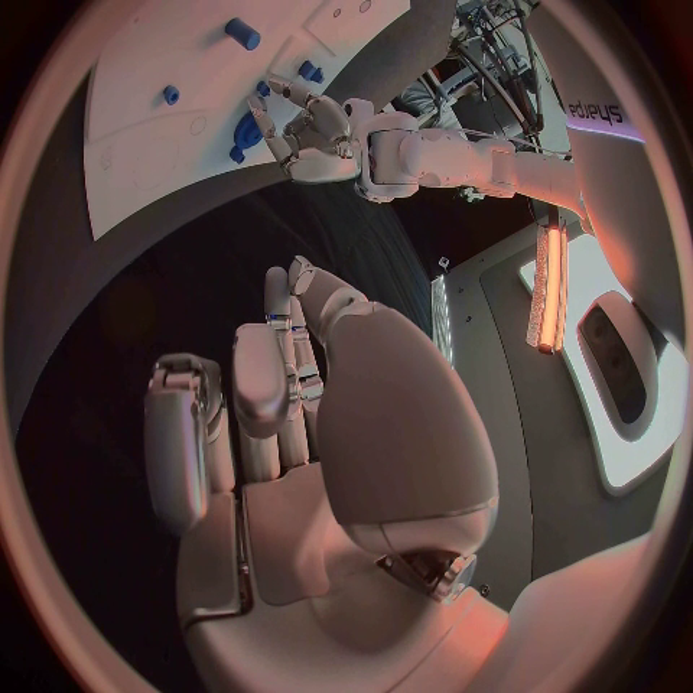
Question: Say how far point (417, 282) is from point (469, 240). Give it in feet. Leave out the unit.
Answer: 3.5

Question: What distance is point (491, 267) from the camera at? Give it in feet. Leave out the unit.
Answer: 6.3

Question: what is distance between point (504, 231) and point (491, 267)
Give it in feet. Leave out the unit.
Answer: 2.3

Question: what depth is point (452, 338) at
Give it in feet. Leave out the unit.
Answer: 5.8

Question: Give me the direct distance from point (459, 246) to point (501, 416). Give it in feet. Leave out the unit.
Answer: 6.5

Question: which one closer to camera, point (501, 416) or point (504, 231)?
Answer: point (501, 416)

